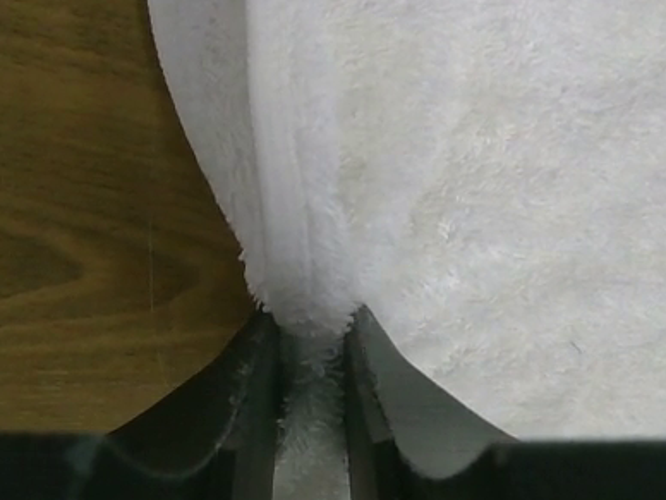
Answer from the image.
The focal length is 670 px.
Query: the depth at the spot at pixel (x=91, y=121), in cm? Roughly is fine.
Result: 13
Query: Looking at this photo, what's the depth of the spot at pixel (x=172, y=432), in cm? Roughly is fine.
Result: 8
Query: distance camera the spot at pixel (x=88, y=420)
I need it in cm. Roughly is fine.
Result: 14
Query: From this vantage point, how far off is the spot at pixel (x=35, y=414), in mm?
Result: 140
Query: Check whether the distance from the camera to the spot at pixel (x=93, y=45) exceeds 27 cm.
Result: no
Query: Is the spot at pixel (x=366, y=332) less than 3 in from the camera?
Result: no
